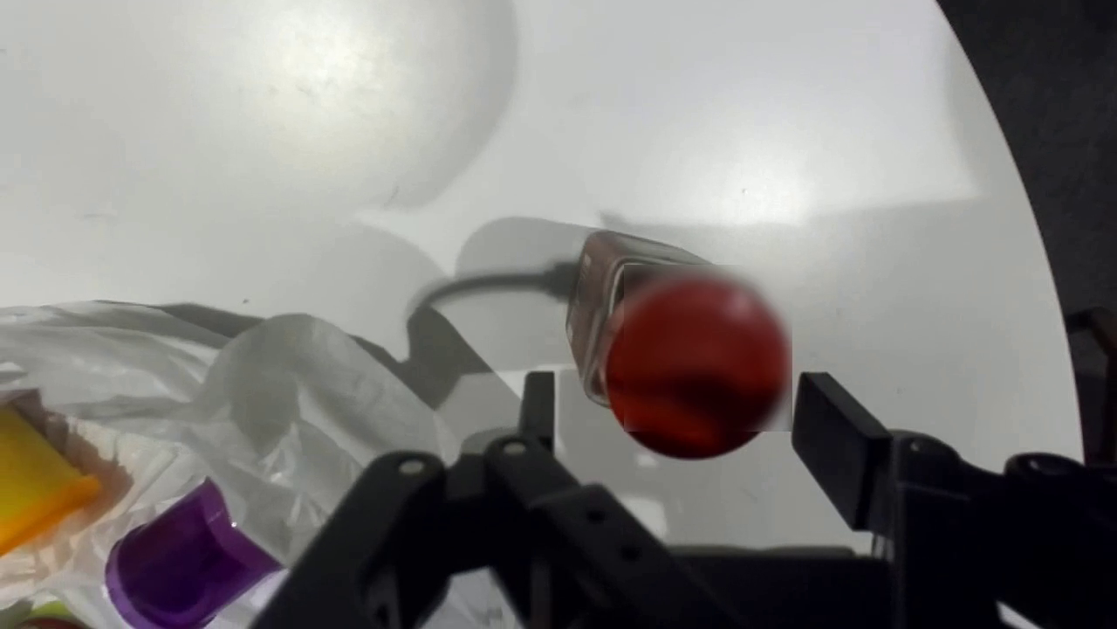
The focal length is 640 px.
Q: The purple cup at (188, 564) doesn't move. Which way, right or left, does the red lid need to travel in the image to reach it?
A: left
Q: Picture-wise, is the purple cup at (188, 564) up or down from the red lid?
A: down
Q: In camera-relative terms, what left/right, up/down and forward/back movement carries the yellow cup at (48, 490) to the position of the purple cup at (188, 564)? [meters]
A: 0.048 to the right, 0.027 down and 0.002 forward
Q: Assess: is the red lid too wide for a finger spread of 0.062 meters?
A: no
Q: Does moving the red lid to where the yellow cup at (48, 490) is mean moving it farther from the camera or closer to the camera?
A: farther
